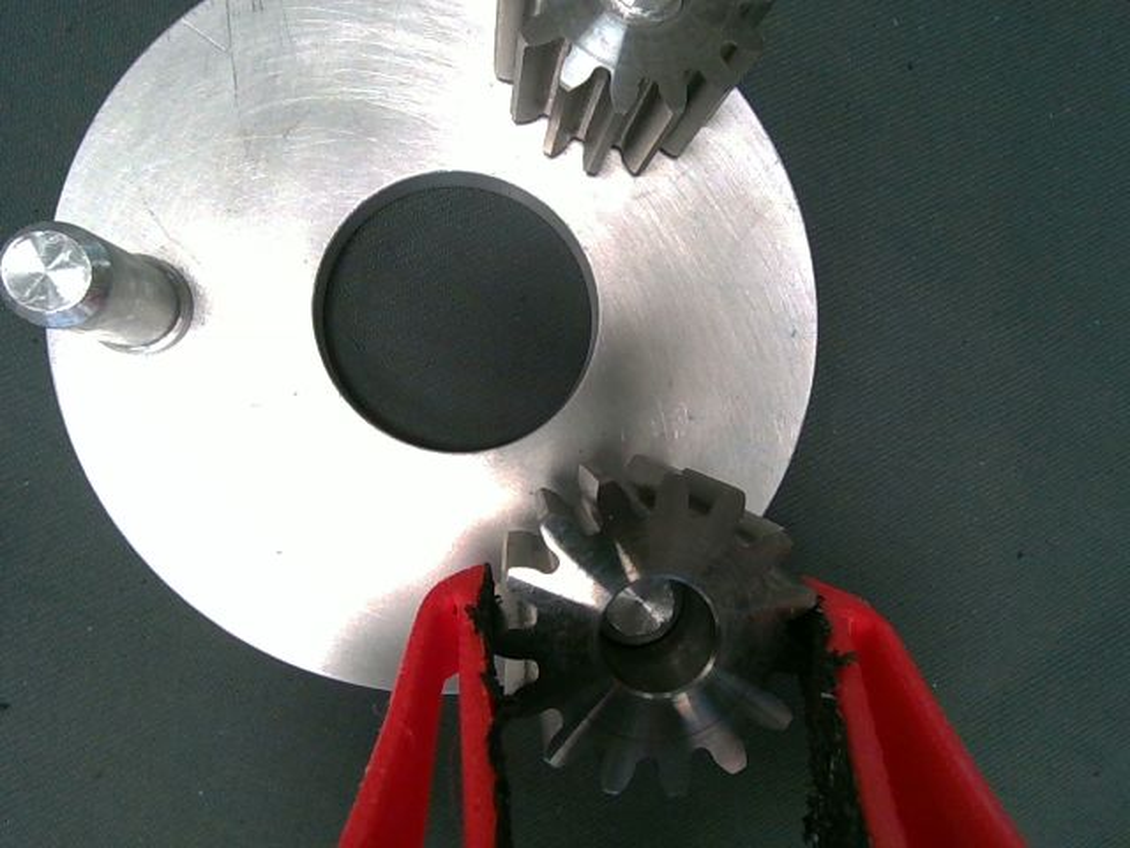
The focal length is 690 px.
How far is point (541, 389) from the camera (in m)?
0.131
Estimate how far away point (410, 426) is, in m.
0.126
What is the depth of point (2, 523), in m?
0.116
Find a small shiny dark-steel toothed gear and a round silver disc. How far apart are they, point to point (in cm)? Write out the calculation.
Small shiny dark-steel toothed gear: at (648, 601), depth ≈ 9.0 cm
Round silver disc: at (301, 525), depth ≈ 11.8 cm
Gap in the image plane ≈ 5.7 cm
Depth gap = 11.8 − 9.0 = 2.8 cm
Total distance = √(gap in the image plane² + depth gap²) = √(5.7² + 2.8²) = 6.4 cm
